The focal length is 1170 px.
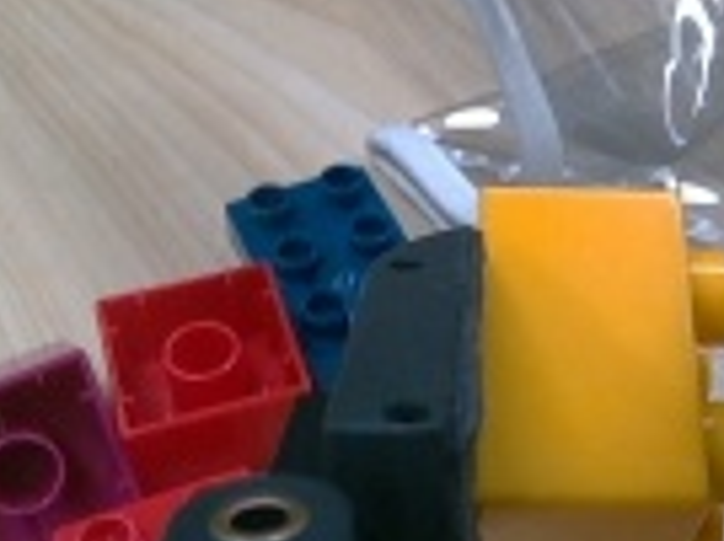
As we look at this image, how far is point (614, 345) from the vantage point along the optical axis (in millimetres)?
99

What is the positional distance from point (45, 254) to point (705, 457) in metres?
0.190

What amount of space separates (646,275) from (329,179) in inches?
5.96

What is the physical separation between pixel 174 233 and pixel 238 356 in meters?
0.061

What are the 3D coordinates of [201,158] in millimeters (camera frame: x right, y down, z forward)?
(-36, -26, 276)

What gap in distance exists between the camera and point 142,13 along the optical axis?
31.6 cm

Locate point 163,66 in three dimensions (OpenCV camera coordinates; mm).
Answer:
(-49, -51, 300)

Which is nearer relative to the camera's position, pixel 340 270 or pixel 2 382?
pixel 2 382

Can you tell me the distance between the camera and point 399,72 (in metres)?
0.297

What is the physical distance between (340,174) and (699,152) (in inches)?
3.41

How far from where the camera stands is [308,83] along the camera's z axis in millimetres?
295

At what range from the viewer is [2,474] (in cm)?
20.1

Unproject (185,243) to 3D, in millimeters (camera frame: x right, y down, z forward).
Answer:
(-37, -6, 258)

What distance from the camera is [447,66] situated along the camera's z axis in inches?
11.74

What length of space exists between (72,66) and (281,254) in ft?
0.316

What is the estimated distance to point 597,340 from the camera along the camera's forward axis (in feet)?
0.325

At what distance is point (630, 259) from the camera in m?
0.107

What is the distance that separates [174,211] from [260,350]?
5.9 cm

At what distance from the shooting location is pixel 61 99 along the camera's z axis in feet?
0.958
